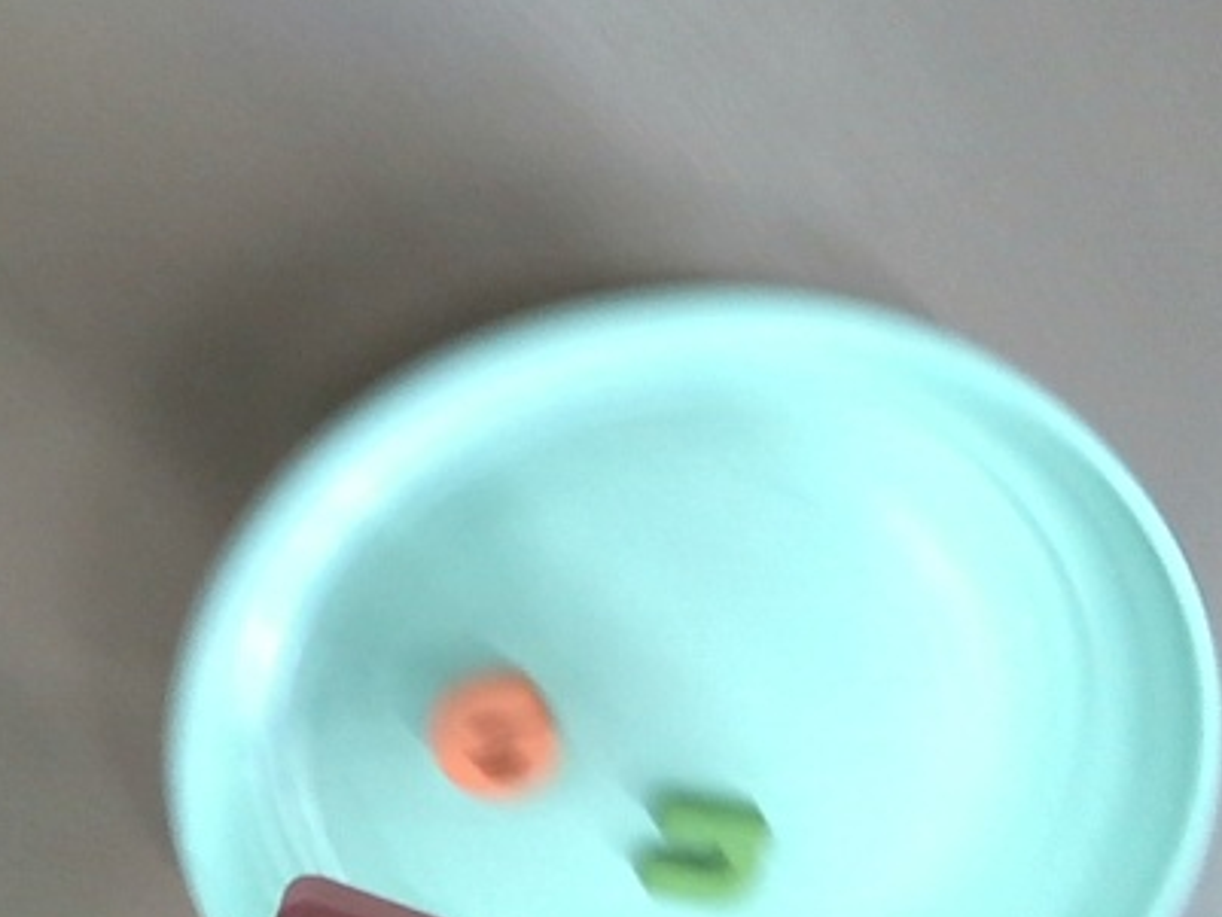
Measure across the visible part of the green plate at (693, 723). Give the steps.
Physical span ~ 19.4 cm
Opposite edges: (261, 508), (1191, 890)
Span in the image = sqrt((1191 - 261)**2 + (890 - 508)**2) = 1005 px
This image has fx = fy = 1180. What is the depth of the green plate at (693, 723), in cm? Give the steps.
Depth = focal length * physical span / span in the image = 1180 * 19.4 / 1005 = 22.8 cm
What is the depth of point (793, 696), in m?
0.24
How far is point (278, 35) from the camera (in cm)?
20.4
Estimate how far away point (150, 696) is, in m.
0.25
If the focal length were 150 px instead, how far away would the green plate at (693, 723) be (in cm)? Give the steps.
Depth = focal length * physical span / span in the image = 150 * 19.4 / 1005 = 2.9 cm
